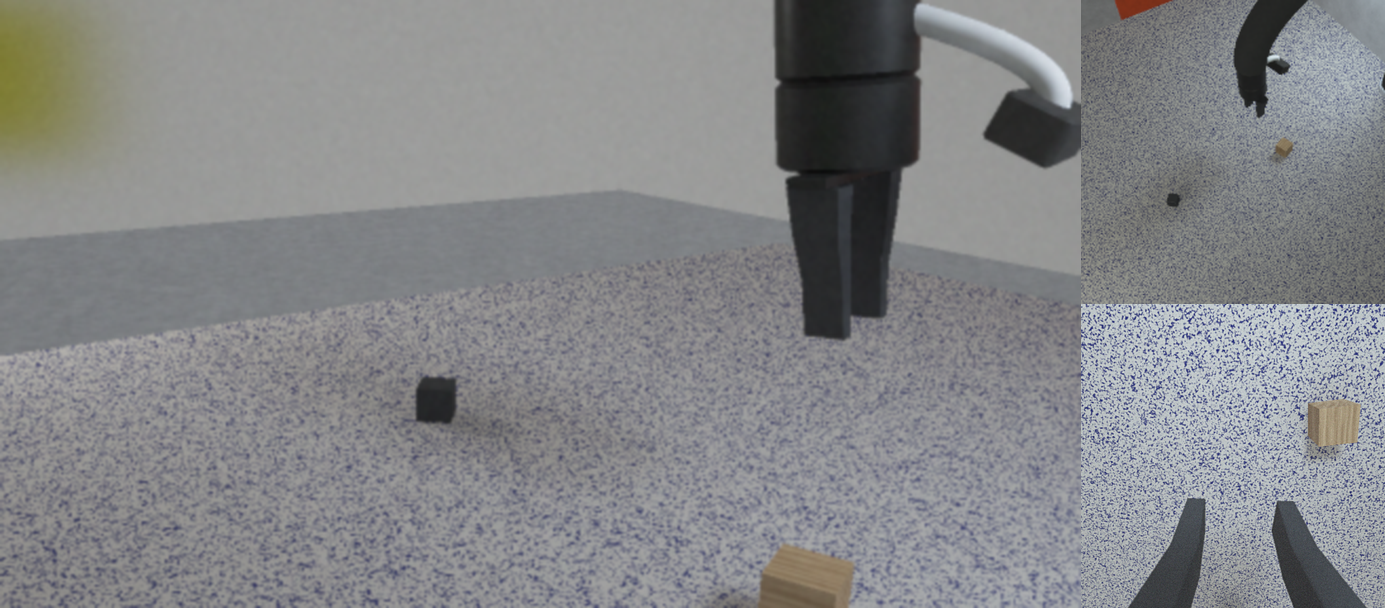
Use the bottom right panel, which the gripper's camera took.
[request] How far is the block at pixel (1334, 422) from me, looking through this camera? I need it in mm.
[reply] 194 millimeters
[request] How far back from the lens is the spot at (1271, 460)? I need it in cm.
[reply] 24.7 centimeters
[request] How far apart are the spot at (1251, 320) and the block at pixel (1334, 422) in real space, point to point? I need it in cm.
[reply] 11.8 centimeters
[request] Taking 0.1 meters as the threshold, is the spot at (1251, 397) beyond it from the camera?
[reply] yes
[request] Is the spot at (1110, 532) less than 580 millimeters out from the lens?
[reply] yes
